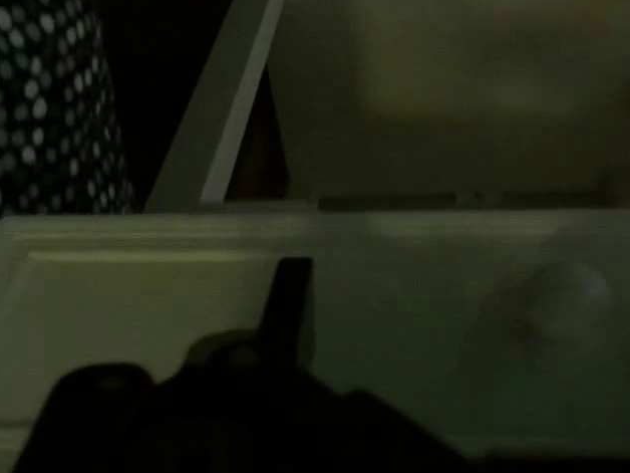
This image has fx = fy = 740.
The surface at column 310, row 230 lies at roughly 0.18 m from the camera.
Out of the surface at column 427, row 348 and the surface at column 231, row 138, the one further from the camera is the surface at column 231, row 138.
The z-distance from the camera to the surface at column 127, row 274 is 0.18 m.
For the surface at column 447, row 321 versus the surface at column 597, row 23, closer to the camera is the surface at column 447, row 321.
